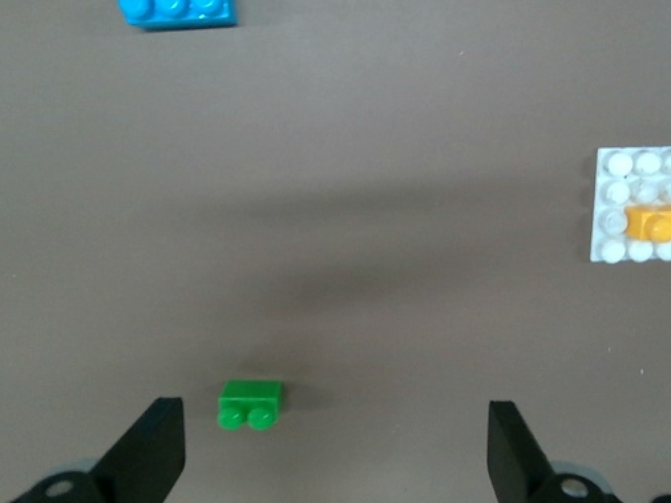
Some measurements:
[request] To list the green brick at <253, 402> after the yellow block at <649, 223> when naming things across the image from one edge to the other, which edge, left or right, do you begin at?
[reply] right
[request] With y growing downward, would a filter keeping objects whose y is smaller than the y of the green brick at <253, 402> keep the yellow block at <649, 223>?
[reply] yes
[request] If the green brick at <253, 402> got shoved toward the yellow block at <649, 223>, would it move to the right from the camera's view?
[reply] yes
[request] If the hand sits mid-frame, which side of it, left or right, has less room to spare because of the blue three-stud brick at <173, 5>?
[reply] left
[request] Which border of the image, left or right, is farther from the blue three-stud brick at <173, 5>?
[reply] right
